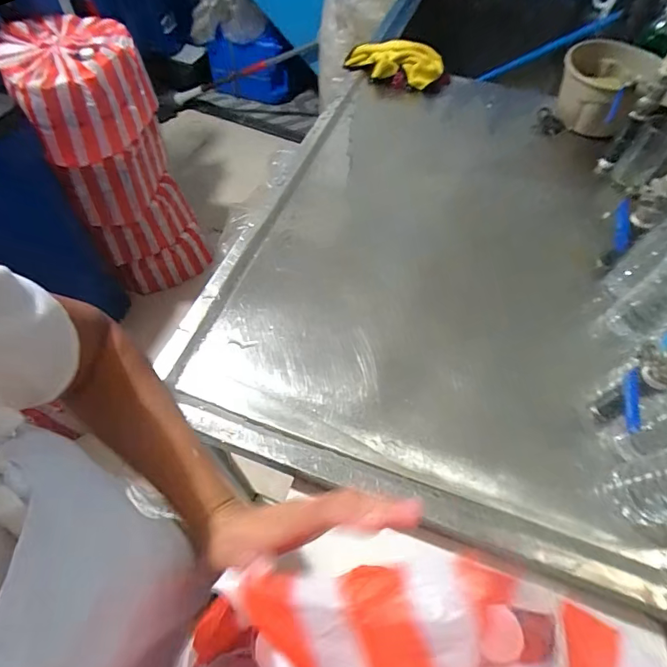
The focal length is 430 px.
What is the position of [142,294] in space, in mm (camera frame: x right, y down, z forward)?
(-715, -145, 1580)

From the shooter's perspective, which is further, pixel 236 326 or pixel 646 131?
pixel 646 131

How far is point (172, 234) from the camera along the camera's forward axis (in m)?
1.46

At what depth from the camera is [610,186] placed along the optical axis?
75.9 cm

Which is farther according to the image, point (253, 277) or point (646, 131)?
point (646, 131)

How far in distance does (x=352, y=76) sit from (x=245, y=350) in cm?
66.9

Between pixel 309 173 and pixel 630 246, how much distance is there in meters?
0.50

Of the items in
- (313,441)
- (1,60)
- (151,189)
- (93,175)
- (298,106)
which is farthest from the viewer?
(298,106)

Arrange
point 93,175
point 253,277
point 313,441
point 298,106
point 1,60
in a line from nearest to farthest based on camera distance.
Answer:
point 313,441
point 253,277
point 1,60
point 93,175
point 298,106

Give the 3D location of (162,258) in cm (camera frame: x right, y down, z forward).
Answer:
(-59.4, -26.2, 145.9)

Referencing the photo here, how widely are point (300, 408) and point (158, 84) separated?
193.1 cm

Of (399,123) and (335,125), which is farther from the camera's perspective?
(399,123)

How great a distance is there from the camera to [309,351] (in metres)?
0.56

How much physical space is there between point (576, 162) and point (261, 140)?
148.0 cm

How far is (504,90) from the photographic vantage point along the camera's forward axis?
1087 millimetres

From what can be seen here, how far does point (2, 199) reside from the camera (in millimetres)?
930

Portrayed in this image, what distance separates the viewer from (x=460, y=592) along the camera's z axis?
0.22 meters

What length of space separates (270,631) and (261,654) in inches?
1.58

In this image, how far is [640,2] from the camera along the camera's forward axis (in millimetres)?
889

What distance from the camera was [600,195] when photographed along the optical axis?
0.78m

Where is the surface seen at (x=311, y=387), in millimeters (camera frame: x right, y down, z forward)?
(-29, 67, 536)

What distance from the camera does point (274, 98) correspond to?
1.91m

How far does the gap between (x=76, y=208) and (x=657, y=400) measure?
1.34m
